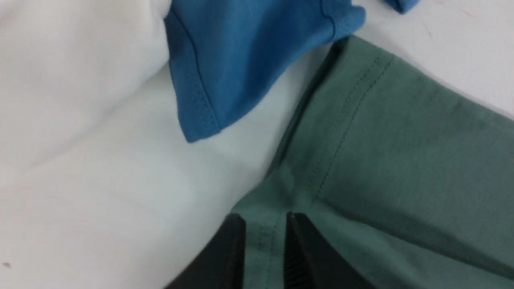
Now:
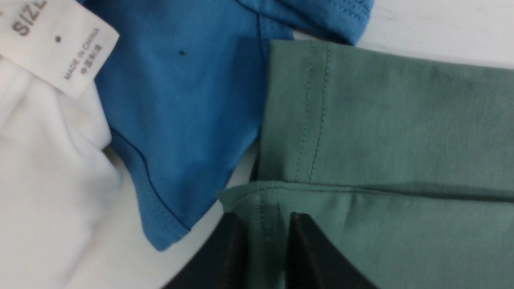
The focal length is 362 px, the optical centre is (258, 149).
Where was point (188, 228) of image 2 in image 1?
[220, 129]
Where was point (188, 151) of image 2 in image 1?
[245, 54]
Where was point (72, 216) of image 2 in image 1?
[109, 80]
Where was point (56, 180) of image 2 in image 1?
[113, 35]
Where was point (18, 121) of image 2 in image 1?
out of view
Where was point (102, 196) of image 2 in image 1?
[146, 70]
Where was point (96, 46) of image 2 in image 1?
out of view
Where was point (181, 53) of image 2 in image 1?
out of view
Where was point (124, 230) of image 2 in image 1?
[134, 119]
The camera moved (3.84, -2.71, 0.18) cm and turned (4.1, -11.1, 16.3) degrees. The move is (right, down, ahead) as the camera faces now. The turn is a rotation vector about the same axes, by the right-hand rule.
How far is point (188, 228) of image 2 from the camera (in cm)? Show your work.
Match in image 1: (220, 129)
Lens distortion: small
With the camera's turn undone = (220, 129) rotated by (-4.1, 11.1, -16.3) degrees = (289, 156)
Shift in x = 289 - 188 = 101 px
Pixels from centre = 289 - 258 = 31 px
Depth = (focal length * move right - pixels from centre * move ahead) / shift = (362 * 3.84 - 31 * 0.18) / 101 = (1390.08 - 5.58) / 101 = 1384.5 / 101 = 13.7 cm
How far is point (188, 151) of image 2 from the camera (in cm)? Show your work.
Match in image 1: (245, 54)
Lens distortion: small
With the camera's turn undone = (245, 54) rotated by (-4.1, 11.1, -16.3) degrees = (292, 78)
Shift in x = 292 - 188 = 104 px
Pixels from centre = 292 - 258 = 34 px
Depth = (focal length * move right - pixels from centre * move ahead) / shift = (362 * 3.84 - 34 * 0.18) / 104 = (1390.08 - 6.12) / 104 = 1383.96 / 104 = 13.3 cm
